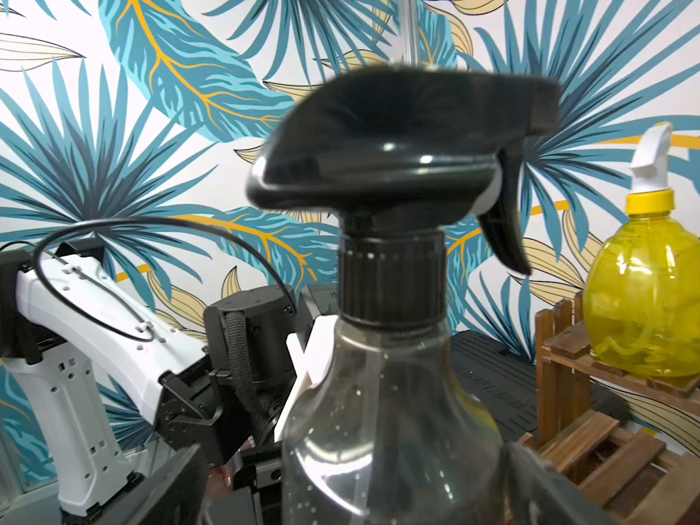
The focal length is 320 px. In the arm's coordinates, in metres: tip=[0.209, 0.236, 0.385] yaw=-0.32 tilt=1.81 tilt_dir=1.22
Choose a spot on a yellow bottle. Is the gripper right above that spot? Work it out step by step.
Yellow bottle: at (654, 293)
Going straight down, the gripper lands at: (354, 465)
Offset right in the picture ~ 0.234 m
Offset up in the picture ~ 0.165 m
Picture right, in the arm's axes = (cos(yaw), sin(yaw)) = (cos(-0.32), sin(-0.32)) = (0.949, -0.315)
Picture up, in the arm's axes = (-sin(yaw), cos(yaw)) = (0.315, 0.949)
Move = offset right * picture right + offset up * picture up = 0.234 * (0.949, -0.315) + 0.165 * (0.315, 0.949) = (0.274, 0.083) m
New position = tip + move = (0.209, 0.236) + (0.274, 0.083) = (0.483, 0.319) m
Length of the move = sqrt(0.274**2 + 0.083**2) = 0.286 m
Lined up (within 0.02 m)? 0.286 >= 0.02, so no
